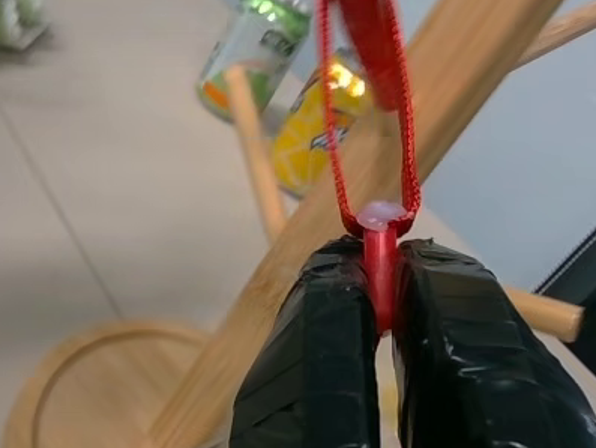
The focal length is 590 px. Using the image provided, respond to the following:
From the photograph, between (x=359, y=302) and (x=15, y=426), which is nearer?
(x=359, y=302)

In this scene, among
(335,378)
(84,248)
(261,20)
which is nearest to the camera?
(335,378)

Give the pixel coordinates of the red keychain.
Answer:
(361, 29)

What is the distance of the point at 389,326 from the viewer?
9.0 cm

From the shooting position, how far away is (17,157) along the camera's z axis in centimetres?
33.0

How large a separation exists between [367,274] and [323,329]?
0.076 feet

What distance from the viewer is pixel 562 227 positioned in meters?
0.69

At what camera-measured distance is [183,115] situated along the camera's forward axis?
475 millimetres

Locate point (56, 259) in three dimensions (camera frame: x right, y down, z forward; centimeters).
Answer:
(-11.6, 1.7, 28.8)

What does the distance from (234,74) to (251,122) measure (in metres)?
0.02

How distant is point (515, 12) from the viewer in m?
0.14

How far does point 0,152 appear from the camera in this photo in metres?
0.33

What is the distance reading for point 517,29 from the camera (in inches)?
5.47

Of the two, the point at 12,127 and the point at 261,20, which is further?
the point at 261,20

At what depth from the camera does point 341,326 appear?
0.228 ft

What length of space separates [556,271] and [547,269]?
13 mm

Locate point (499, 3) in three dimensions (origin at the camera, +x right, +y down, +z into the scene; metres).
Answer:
(0.047, -0.052, 0.136)
